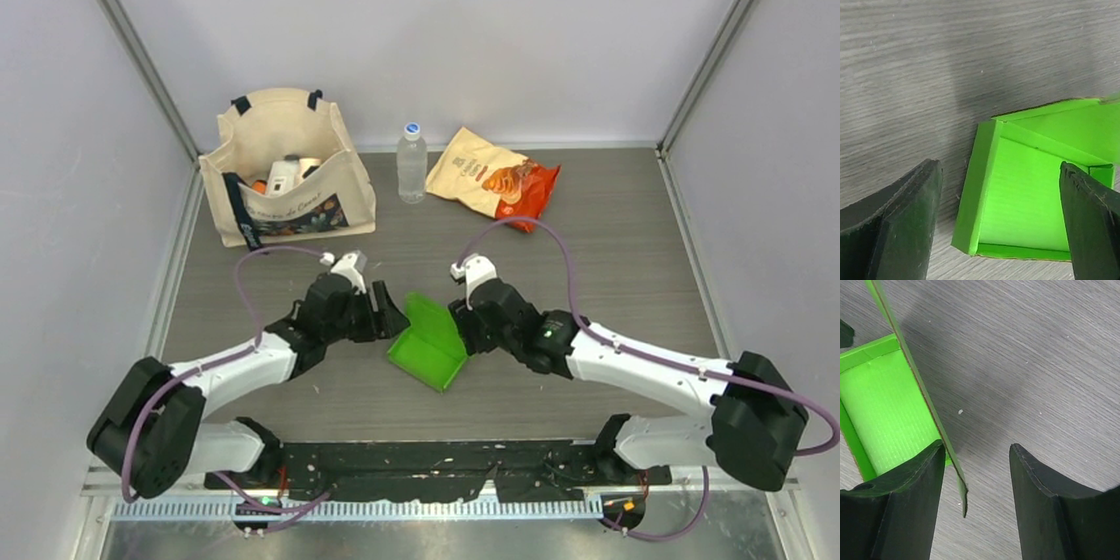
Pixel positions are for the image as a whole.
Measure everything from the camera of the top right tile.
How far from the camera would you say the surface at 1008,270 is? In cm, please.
Somewhere near 23.3 centimetres.
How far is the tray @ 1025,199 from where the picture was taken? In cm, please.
Its depth is about 22.8 centimetres.
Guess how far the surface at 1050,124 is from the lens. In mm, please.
Roughly 176 millimetres.
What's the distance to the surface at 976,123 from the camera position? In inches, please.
8.1 inches or so.
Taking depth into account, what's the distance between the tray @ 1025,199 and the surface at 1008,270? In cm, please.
Close to 5.7 centimetres.
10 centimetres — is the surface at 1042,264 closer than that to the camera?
no
